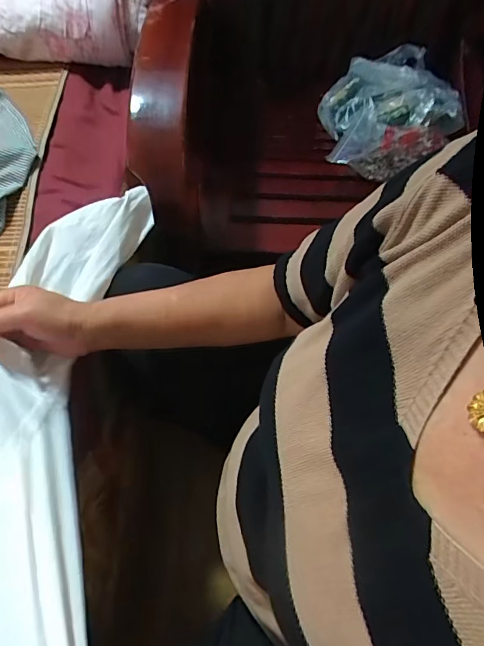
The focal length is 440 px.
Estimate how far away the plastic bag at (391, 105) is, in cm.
82.0
